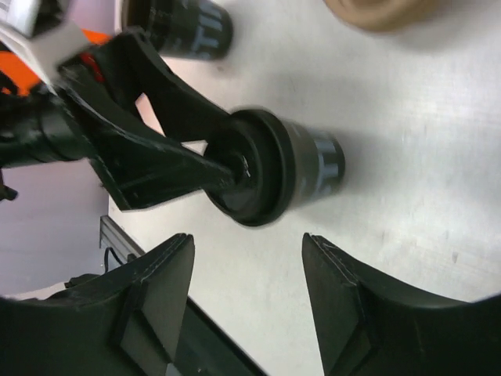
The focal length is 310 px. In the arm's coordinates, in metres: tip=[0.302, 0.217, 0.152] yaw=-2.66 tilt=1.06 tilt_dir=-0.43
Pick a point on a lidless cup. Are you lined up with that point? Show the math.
Lidless cup: pixel (185, 29)
Where the gripper would land, going straight down: (379, 196)
Error right in the image: about -0.180 m
Error up in the image: about 0.162 m
Image right, in the arm's axes = (cos(yaw), sin(yaw)) = (cos(-2.66), sin(-2.66)) = (-0.886, -0.463)
Image up, in the arm's axes = (-sin(yaw), cos(yaw)) = (0.463, -0.886)
Move = error right * image right + error up * image up = -0.180 * (-0.886, -0.463) + 0.162 * (0.463, -0.886) = (0.234, -0.060) m
New position = tip + move = (0.302, 0.217) + (0.234, -0.060) = (0.536, 0.157) m
Distance to move = sqrt(0.234^2 + (-0.060)^2) = 0.242 m
Lined up (within 0.02 m)? 0.242 >= 0.02, so no
